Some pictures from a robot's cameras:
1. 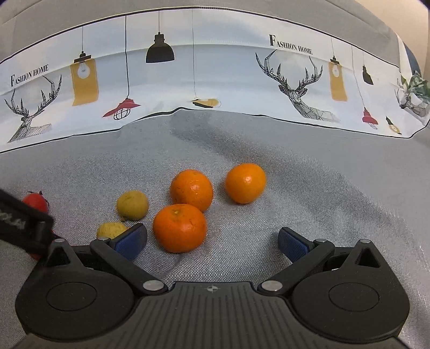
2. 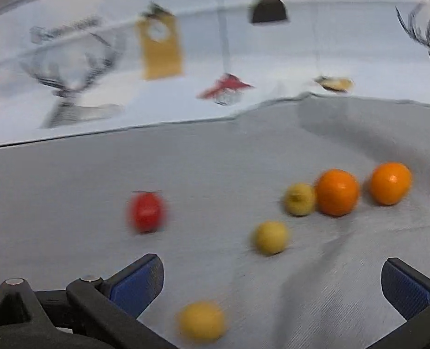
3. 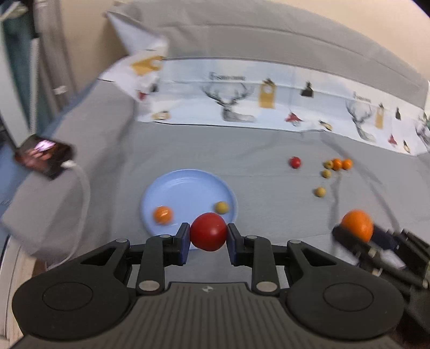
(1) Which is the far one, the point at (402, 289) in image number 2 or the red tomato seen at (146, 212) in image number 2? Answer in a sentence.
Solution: From the camera's viewpoint, the farther of the point at (402, 289) in image number 2 and the red tomato seen at (146, 212) in image number 2 is the red tomato seen at (146, 212) in image number 2.
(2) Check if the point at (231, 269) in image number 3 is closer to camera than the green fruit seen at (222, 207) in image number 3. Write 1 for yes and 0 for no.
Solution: 1
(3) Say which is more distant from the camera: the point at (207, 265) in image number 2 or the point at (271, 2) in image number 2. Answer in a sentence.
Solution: Of the pair the point at (207, 265) in image number 2 and the point at (271, 2) in image number 2, the one farther out is the point at (271, 2) in image number 2.
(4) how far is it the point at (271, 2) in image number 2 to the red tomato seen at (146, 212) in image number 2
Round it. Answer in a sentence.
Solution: distance from the point at (271, 2) in image number 2 to the red tomato seen at (146, 212) in image number 2 is roughly 14 in
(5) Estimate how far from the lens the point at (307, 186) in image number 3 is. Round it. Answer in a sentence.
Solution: Relative to the camera, the point at (307, 186) in image number 3 sits at a depth of 19 in.
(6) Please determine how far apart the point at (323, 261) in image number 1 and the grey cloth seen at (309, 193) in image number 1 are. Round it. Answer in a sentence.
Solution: The segment joining the point at (323, 261) in image number 1 and the grey cloth seen at (309, 193) in image number 1 has a length of 5 in.
